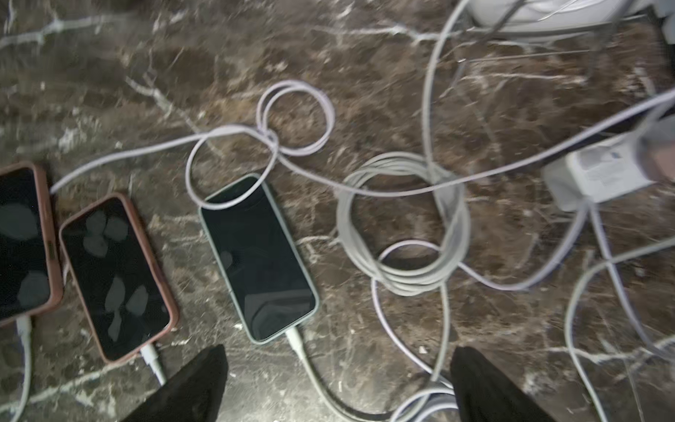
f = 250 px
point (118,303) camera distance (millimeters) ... 240
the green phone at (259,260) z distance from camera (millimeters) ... 244
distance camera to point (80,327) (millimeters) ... 246
